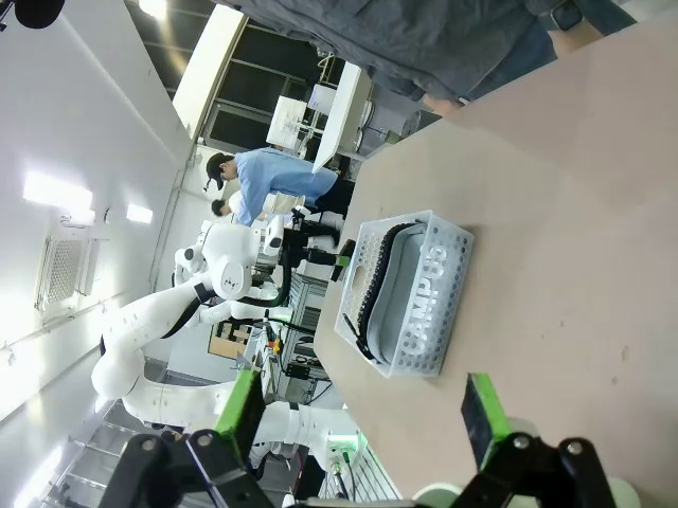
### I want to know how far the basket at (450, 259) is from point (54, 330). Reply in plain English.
approx 3.32 m

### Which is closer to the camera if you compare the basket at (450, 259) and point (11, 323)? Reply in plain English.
Should be the basket at (450, 259).

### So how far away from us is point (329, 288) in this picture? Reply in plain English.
That's 1.13 m.

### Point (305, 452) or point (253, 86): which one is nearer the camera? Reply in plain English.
Point (305, 452) is the nearer one.

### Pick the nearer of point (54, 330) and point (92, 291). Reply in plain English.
Point (54, 330) sits closer.

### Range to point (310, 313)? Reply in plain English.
I'd estimate 2.59 m.

